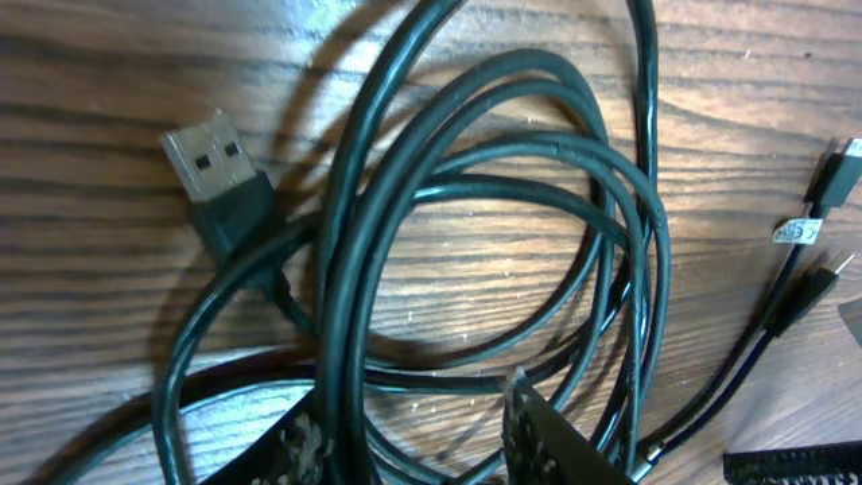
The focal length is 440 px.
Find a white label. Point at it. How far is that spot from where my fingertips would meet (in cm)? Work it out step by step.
Where the fingertips would meet: at (427, 398), depth ~ 9.5 cm
White label: at (798, 232), depth ~ 17.9 cm
Ahead = object depth - fingertip depth = 17.9 - 9.5 = 8.4 cm
Right of the fingertips ~ 15.2 cm
Down from the fingertips ~ -3.8 cm
Straight-line distance = sqrt(ahead**2 + right**2 + down**2) = sqrt(8.4**2 + 15.2**2 + (-3.8)**2) = 17.8 cm
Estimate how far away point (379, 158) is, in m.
0.10
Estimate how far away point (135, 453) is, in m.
0.10
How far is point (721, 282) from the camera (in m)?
0.17
